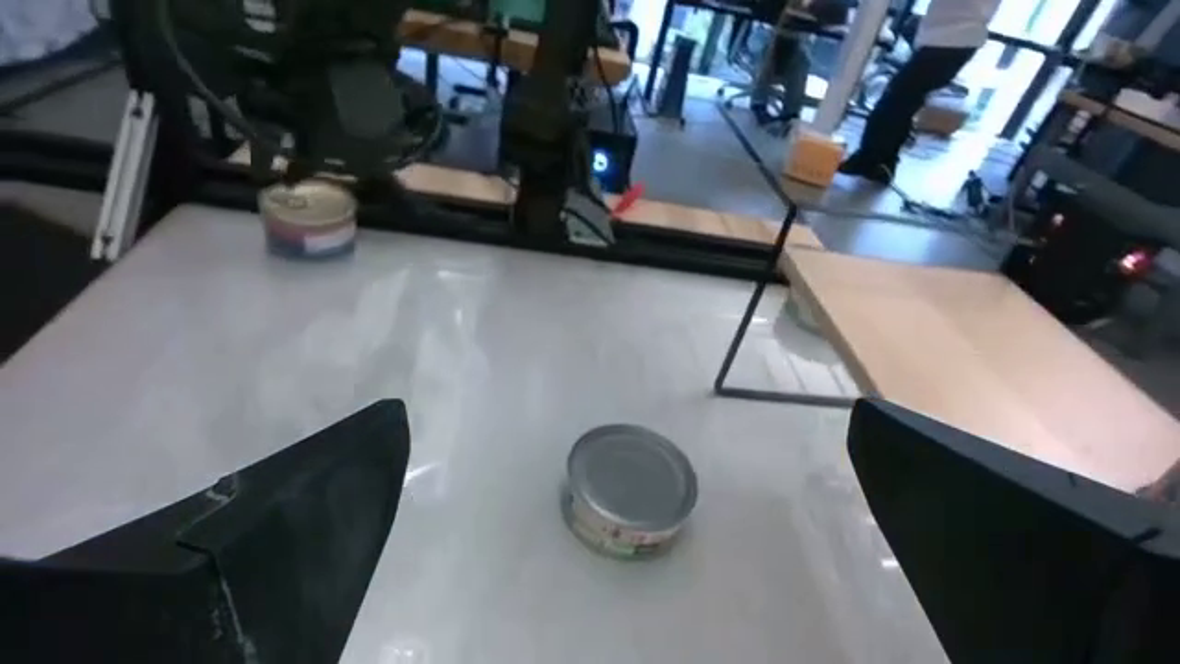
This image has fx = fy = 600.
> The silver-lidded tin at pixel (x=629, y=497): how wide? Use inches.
3.2 in.
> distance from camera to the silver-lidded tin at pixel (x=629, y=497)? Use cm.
37.5 cm.
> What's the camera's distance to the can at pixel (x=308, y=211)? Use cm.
55.4 cm.
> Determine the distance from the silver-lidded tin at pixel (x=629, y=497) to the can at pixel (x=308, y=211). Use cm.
39.9 cm.
